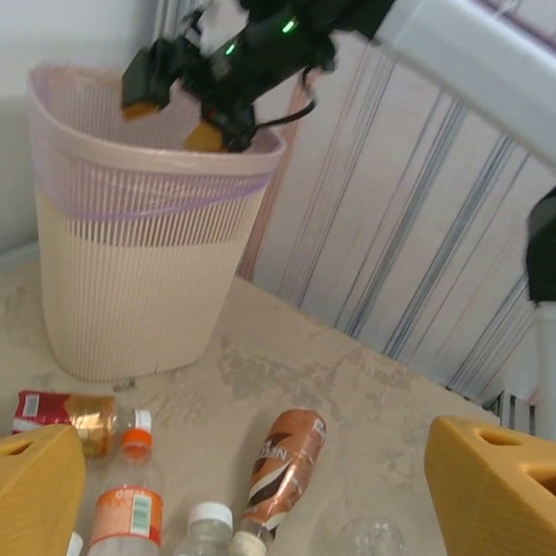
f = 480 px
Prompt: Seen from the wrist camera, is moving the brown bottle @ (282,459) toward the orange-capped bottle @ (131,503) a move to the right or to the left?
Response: Left

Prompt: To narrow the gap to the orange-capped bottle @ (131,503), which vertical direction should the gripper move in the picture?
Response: Down

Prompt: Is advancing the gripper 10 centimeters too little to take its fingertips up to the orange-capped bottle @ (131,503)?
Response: Yes

